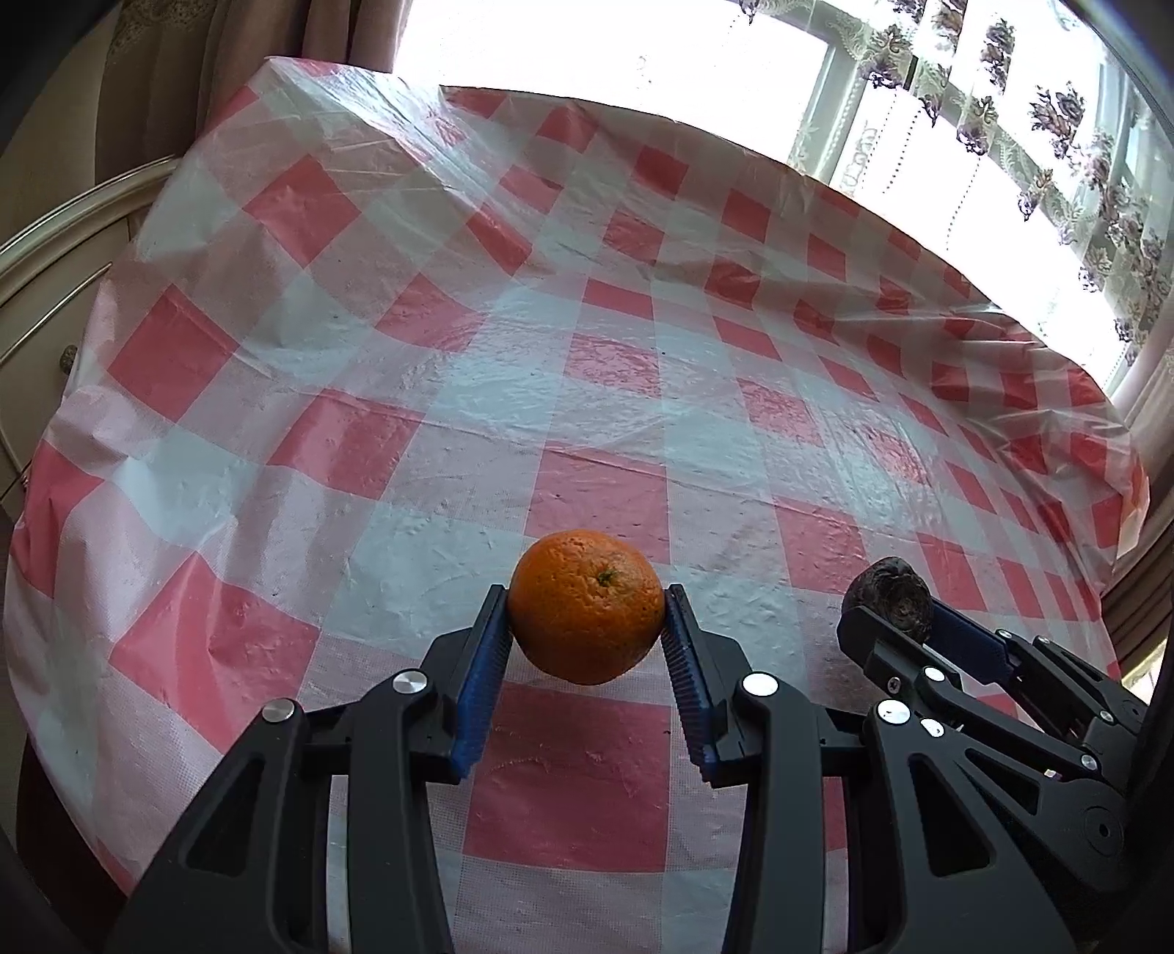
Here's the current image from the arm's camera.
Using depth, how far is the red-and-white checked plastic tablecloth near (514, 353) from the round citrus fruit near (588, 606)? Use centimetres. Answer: I'd say 18.7 centimetres.
